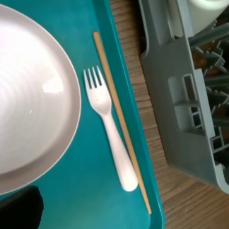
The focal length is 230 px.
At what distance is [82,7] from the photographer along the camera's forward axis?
0.268 metres

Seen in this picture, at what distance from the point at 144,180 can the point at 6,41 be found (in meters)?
0.220

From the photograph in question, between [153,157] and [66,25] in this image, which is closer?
[66,25]

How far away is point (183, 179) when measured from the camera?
31.5 centimetres

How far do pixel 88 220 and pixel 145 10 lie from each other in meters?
0.253

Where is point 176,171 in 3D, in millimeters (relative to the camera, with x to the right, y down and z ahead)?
(88, 80, 313)

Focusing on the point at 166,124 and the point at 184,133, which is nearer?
the point at 184,133

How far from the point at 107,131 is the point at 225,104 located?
0.575 ft

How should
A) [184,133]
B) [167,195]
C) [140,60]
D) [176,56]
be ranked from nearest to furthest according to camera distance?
[176,56] → [184,133] → [140,60] → [167,195]

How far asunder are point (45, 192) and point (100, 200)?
0.209 ft

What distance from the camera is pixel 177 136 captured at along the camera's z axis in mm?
259

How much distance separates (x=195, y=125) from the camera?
22.7 centimetres

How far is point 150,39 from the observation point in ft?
0.825

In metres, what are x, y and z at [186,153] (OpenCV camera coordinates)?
(0.082, 0.044, 0.251)

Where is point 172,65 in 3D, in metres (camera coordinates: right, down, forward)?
(0.058, -0.050, 0.226)

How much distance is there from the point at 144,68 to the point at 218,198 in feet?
0.745

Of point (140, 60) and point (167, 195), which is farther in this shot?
point (167, 195)

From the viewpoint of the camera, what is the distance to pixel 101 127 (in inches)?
11.08

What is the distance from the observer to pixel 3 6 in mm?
237

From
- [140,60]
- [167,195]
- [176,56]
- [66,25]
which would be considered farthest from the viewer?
[167,195]

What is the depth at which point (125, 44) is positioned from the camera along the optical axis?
0.285 meters

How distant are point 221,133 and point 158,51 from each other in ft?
0.499

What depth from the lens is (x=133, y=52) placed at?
0.944ft
